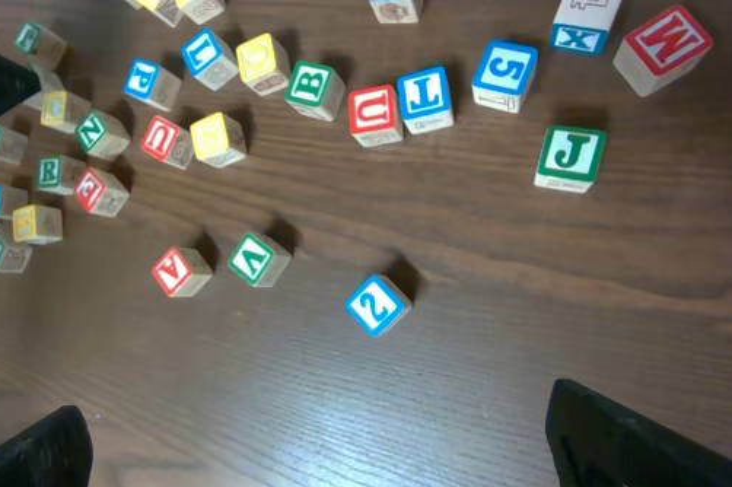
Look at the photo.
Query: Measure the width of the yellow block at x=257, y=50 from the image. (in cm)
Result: 2.9 centimetres.
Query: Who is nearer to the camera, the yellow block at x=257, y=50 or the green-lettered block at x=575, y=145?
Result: The green-lettered block.
